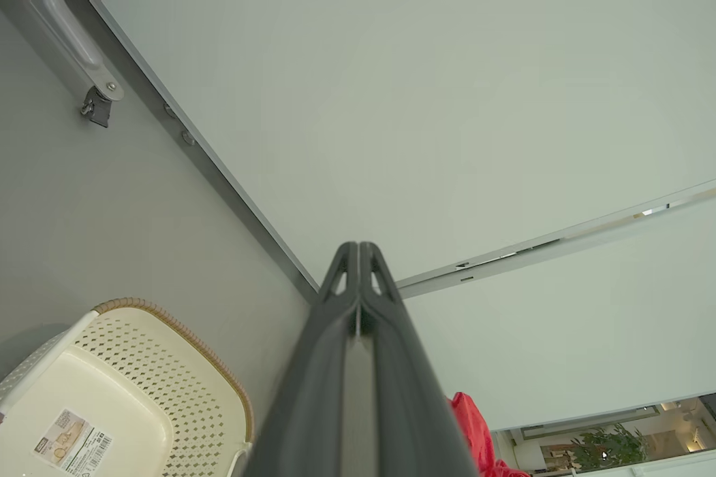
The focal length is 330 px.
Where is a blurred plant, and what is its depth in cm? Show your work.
Location: (606, 446)
Endpoints: (573, 453), (645, 440)
Size in pixels = √((645 − 573)² + (453 − 440)²) = 73 px
True size ≈ 69.8 cm
Depth = focal length × true size / size in pixels = 330 × 69.8 / 73 = 315.5 cm
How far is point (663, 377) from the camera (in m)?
1.136
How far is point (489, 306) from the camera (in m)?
0.979
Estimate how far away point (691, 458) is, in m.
2.393
